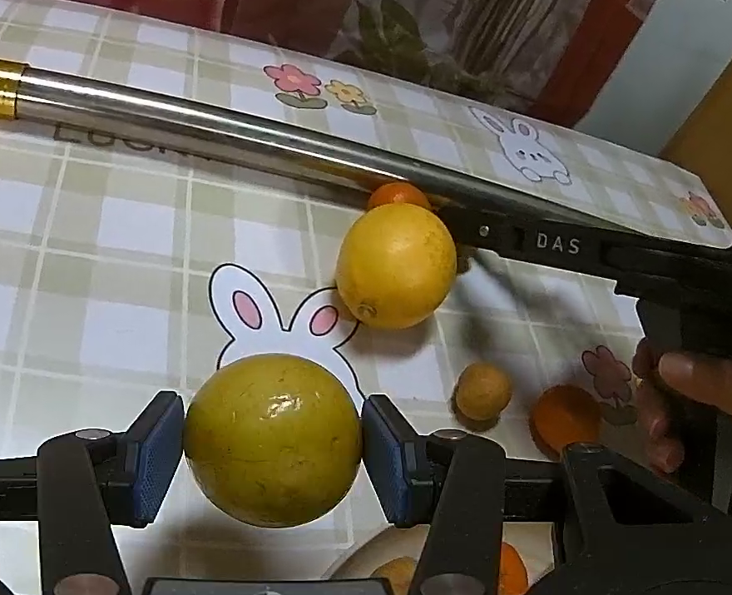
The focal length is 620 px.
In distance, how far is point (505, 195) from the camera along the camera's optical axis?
1.238 ft

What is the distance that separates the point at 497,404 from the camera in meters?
0.286

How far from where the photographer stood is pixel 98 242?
26.0cm

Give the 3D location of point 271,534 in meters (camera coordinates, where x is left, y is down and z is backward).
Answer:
(0.033, 0.089, -0.218)

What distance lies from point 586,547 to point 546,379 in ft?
0.900

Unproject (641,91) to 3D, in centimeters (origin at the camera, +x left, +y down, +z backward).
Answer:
(-56.1, -39.2, -109.7)

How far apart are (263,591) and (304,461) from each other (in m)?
0.069

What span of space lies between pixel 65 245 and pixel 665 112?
1.249 m

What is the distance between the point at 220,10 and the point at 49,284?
45.9 cm

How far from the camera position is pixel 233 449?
0.425ft

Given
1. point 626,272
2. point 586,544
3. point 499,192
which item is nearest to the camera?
point 586,544

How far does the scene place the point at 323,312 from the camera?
294 mm

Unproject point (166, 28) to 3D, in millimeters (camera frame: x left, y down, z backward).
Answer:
(138, -192, -397)

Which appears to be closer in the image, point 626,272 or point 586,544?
point 586,544

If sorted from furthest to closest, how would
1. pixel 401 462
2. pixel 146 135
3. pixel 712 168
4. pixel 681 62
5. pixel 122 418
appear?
1. pixel 681 62
2. pixel 712 168
3. pixel 146 135
4. pixel 122 418
5. pixel 401 462

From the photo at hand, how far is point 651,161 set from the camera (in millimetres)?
627

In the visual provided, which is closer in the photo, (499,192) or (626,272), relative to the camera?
(626,272)

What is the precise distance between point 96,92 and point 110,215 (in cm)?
6.8

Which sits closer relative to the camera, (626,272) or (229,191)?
(626,272)

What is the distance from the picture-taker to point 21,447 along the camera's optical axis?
0.192 m

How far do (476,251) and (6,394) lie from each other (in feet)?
0.898

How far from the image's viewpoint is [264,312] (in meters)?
0.279

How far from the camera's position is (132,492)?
9.5 centimetres
